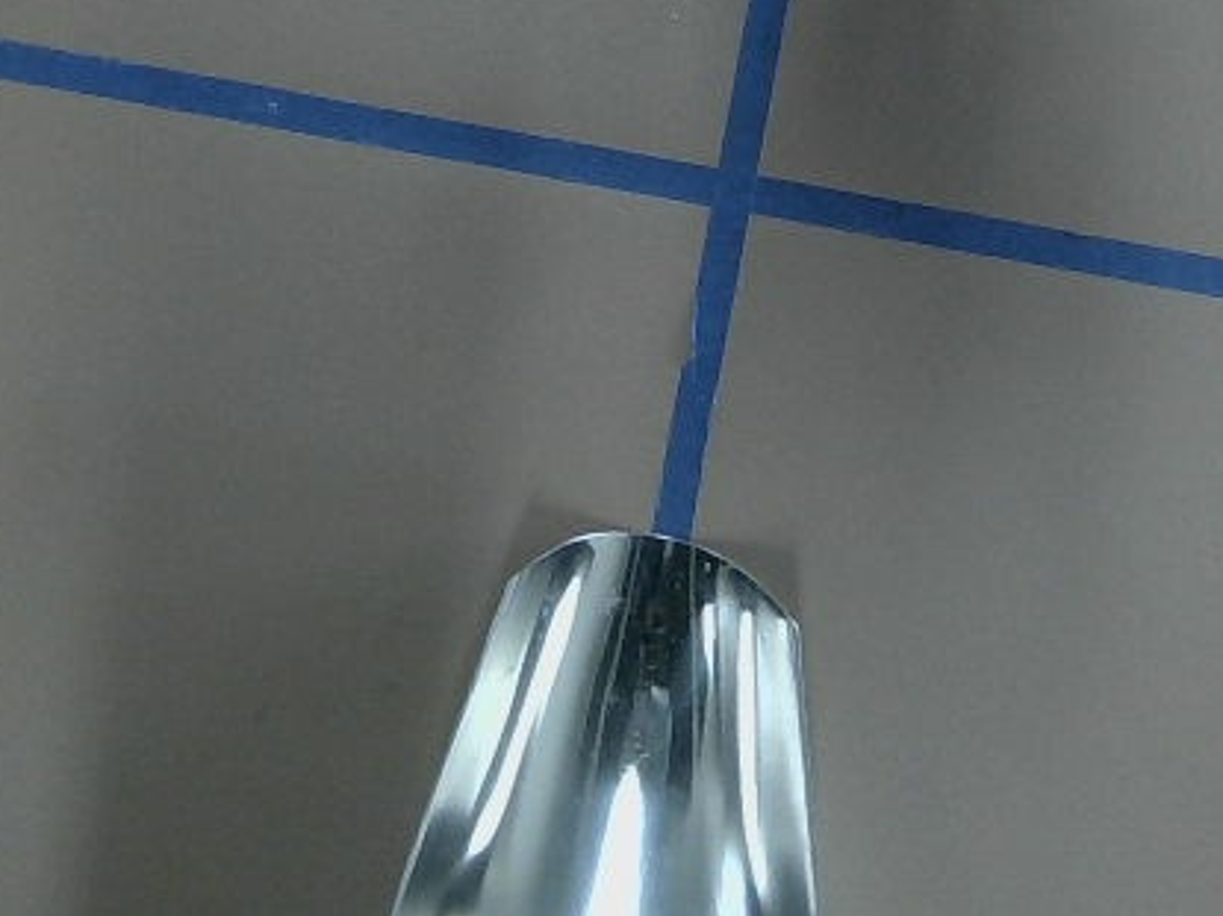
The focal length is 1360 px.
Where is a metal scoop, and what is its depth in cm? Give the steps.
Position in the image: (611, 888)
Endpoints: (431, 798), (806, 798)
Span in the image = 806 - 431 = 375 px
Real span: about 8.8 cm
Depth = focal length * real span / span in the image = 1360 * 8.8 / 375 = 31.9 cm
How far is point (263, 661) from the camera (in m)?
0.34
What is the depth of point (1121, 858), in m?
0.34
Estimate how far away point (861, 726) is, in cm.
34.0
